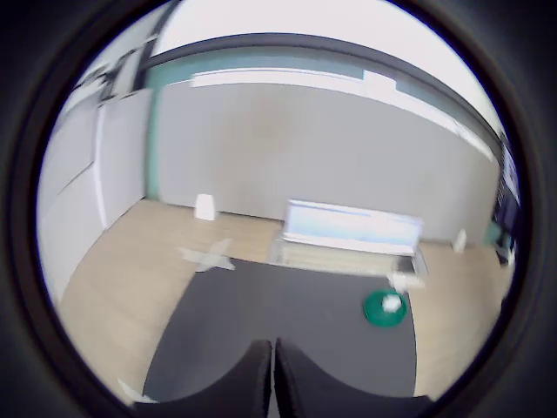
Find the depth of the terminal at (391, 304).
A. 12.8 cm
B. 34.6 cm
C. 21.1 cm
B
between the surface at (315, 360) and the lid at (374, 311) which is further from camera
A. the surface at (315, 360)
B. the lid at (374, 311)
B
Say the depth of the surface at (173, 196).
A. 28.0 cm
B. 39.6 cm
C. 56.0 cm
D. 19.8 cm
C
Camera-to-surface at (229, 91) range?
A. 40.5 cm
B. 23.7 cm
A
Would you say the surface at (430, 212) sits under 110 cm away from the camera?
A. No
B. Yes
B
Identify whichever of the surface at (162, 367) and the surface at (197, 182) lies farther from the camera.
A. the surface at (162, 367)
B. the surface at (197, 182)
B
